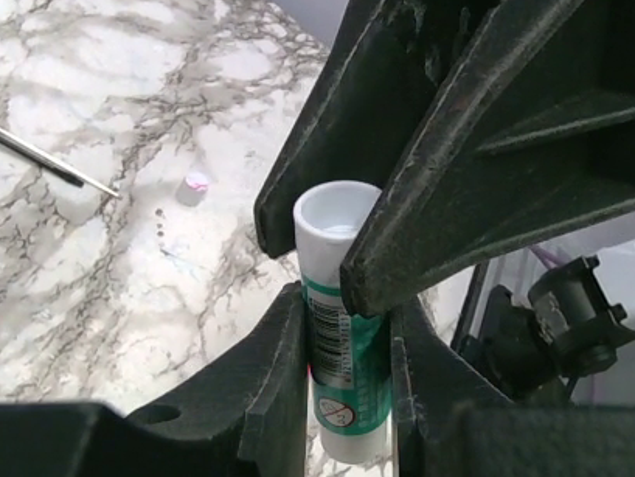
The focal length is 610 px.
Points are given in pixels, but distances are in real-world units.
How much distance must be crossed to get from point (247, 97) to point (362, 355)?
54.9cm

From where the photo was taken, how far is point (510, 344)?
55.6cm

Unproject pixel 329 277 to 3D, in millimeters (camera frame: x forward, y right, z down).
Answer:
(119, 3, 7)

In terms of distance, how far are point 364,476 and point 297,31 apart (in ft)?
2.48

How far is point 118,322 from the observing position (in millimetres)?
416

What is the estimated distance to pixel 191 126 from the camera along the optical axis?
1.818ft

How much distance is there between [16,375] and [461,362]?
1.117 feet

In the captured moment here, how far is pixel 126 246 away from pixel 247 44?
31.3 centimetres

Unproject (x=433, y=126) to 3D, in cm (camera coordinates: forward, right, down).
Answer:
(10.8, 2.1, -2.0)

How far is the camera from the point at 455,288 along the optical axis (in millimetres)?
623

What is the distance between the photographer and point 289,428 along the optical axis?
0.224 feet

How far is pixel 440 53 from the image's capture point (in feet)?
0.46

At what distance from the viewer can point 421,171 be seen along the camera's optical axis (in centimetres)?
10.6

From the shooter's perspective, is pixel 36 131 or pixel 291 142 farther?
pixel 36 131

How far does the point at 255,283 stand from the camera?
49.2cm

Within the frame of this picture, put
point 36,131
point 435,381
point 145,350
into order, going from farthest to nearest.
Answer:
point 36,131 → point 145,350 → point 435,381

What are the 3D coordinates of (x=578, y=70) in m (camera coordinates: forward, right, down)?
(0.125, 0.056, -0.036)

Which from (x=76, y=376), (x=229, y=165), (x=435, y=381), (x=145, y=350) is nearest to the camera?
(x=435, y=381)

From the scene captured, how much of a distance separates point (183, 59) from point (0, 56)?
0.16 meters

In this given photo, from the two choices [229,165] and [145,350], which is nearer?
[145,350]

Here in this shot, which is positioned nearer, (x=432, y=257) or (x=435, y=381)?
(x=435, y=381)

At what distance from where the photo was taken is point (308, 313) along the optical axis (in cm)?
12.7

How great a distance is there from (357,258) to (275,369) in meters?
0.03
